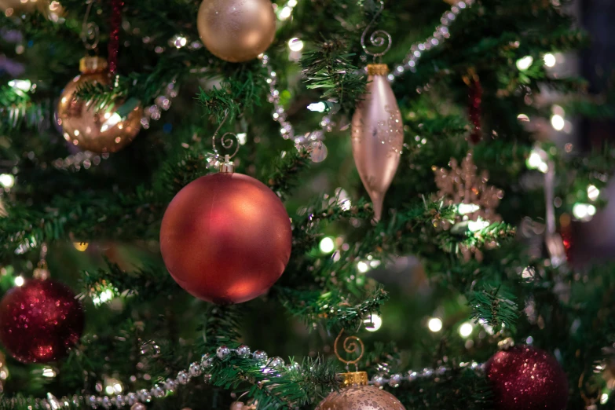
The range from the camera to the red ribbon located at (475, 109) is 0.651 metres.
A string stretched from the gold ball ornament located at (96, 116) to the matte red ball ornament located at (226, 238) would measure 0.157 metres.
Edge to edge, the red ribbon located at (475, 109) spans 0.010 metres.
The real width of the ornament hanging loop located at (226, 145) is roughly 0.017 metres.
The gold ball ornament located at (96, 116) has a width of 0.056 metres.
